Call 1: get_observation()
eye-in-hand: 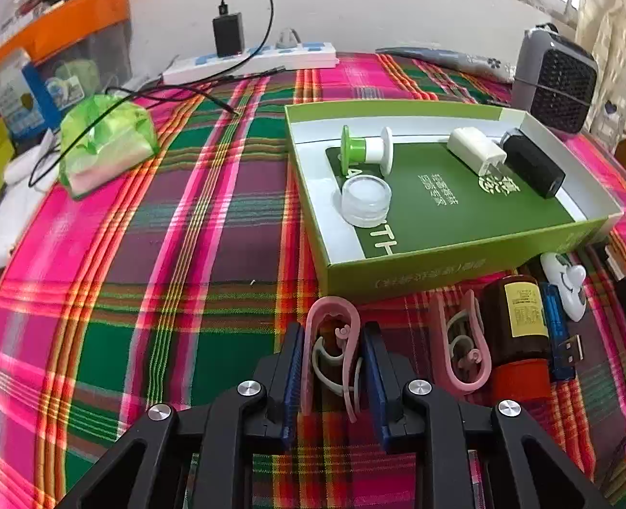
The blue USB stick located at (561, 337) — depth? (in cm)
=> 9.9
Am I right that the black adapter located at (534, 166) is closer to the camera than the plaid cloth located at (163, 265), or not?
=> Nope.
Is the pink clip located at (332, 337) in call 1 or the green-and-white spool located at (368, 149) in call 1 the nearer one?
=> pink clip
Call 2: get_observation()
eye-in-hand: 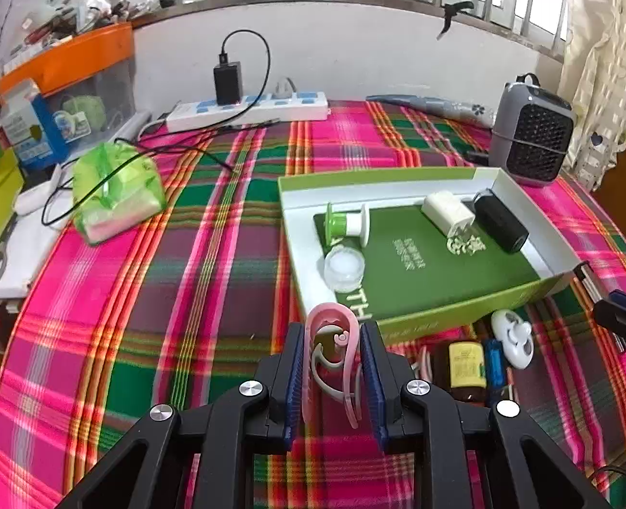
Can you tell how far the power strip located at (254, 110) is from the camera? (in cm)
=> 39.7
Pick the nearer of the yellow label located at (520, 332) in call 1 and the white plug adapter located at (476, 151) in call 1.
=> yellow label
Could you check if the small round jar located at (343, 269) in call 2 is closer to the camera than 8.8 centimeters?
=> Nope.
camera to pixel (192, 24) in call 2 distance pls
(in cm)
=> 43.0
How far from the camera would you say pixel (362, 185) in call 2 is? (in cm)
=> 25.9
